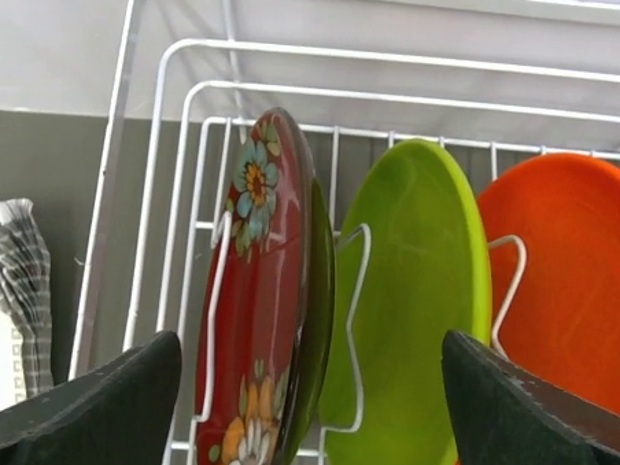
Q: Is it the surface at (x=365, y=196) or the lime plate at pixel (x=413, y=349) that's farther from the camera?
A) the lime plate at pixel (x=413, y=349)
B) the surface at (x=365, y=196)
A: B
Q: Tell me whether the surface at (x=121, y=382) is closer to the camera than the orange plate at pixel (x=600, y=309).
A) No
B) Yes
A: B
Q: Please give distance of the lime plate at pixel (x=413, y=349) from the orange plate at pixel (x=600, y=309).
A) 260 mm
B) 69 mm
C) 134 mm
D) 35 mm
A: B
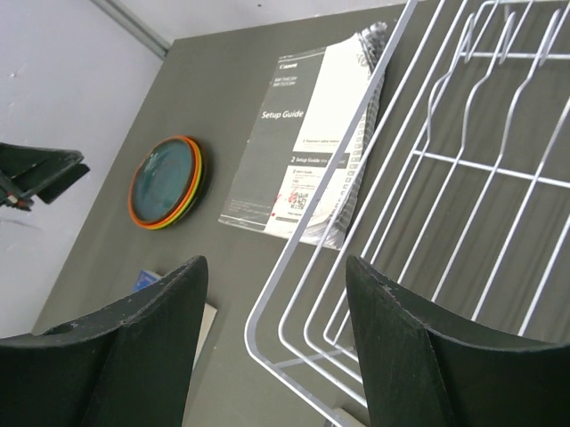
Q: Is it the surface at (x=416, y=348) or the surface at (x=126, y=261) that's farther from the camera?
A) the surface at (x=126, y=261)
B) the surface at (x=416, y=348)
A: A
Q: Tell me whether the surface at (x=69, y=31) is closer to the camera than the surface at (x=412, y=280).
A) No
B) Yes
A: A
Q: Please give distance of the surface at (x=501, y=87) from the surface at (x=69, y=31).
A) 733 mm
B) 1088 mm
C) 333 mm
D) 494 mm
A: A
